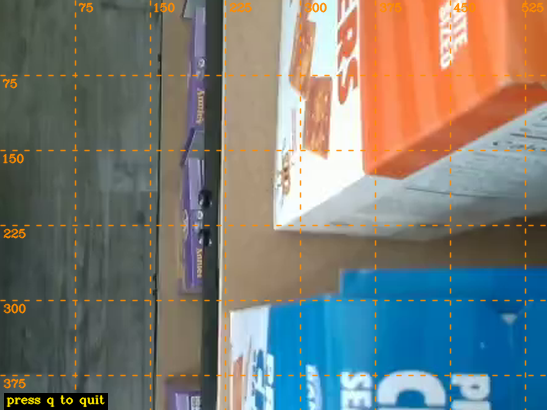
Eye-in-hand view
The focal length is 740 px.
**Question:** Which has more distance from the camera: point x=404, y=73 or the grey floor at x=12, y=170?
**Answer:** the grey floor at x=12, y=170

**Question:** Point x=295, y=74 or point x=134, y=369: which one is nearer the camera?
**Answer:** point x=295, y=74

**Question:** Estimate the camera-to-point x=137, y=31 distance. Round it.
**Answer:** 43 in

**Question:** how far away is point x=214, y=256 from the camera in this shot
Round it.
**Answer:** 14 in

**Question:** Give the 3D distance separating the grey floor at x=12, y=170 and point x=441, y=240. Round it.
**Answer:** 32 in

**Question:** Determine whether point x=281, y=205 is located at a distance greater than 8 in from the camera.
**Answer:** yes

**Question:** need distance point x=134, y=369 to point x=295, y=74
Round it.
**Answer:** 31 in

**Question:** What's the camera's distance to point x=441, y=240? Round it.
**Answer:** 13 in

